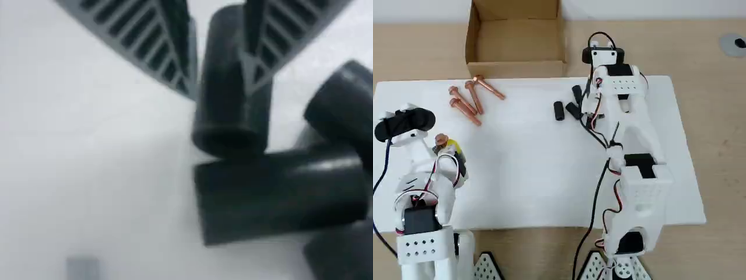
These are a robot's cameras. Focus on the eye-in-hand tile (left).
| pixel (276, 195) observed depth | 0.13 m. |
